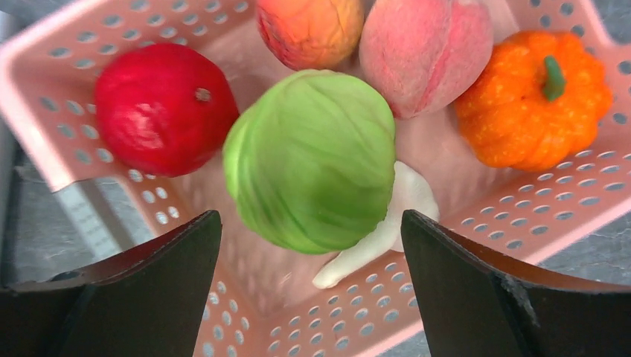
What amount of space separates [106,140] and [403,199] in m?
0.18

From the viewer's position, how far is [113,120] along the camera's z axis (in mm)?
151

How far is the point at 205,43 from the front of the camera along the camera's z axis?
21.7cm

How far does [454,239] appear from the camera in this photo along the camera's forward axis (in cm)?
10.5

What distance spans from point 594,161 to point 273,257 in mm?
214

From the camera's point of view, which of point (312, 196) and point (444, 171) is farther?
point (444, 171)

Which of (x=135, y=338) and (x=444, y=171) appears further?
(x=444, y=171)

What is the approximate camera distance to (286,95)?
138mm

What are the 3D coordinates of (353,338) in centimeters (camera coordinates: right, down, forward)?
(2.2, 8.7, 17.5)

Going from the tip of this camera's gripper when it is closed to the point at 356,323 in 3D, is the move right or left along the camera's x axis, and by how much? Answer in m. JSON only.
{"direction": "right", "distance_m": 0.026}

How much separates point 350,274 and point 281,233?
10.4 cm

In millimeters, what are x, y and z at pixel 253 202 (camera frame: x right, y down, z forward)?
(-27, 10, 144)

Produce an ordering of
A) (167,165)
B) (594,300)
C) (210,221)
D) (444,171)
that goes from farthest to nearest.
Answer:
(444,171) → (167,165) → (210,221) → (594,300)

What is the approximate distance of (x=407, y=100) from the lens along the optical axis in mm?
171

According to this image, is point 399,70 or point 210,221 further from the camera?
point 399,70

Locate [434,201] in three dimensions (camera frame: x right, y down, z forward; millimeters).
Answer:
(84, 15, 223)

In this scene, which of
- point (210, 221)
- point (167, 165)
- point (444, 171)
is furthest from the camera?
point (444, 171)

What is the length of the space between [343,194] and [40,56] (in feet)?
0.51

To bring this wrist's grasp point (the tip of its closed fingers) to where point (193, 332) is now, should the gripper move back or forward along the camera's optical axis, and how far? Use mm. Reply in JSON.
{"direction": "back", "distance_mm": 34}

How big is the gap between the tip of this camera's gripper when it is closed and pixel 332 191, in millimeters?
17

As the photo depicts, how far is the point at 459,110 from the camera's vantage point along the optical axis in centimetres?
20.0

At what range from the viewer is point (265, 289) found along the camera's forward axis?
236 millimetres

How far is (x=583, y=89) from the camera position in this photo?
0.571 ft

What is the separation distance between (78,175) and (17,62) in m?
0.06

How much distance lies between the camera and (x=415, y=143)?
23.0 centimetres

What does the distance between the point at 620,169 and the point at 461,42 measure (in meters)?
0.11

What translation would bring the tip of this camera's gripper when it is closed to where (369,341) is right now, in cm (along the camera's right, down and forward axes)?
(3.1, 6.8, 1.8)
